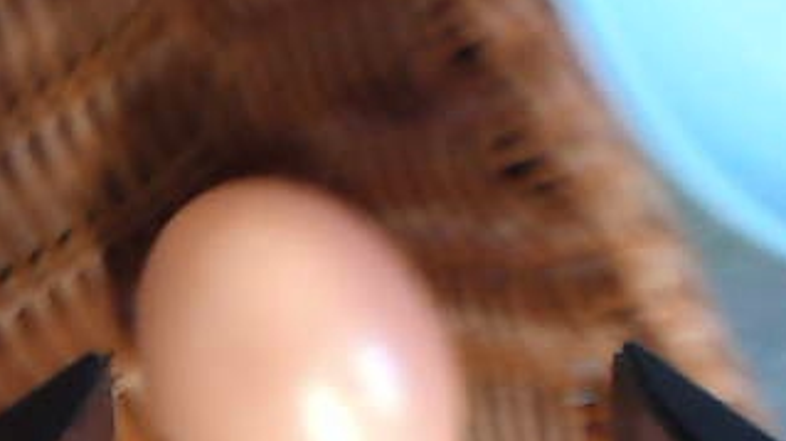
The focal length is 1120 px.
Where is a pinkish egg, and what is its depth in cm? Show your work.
Position in the image: (294, 346)
Opposite edges: (166, 440), (433, 306)
Apparent span = √((433 - 166)² + (440 - 306)²) = 299 px
Actual span ≈ 4.3 cm
Depth = focal length · actual span / apparent span = 1120 · 4.3 / 299 = 16.1 cm
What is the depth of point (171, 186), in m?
0.187
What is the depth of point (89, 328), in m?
0.182
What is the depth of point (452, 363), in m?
0.167
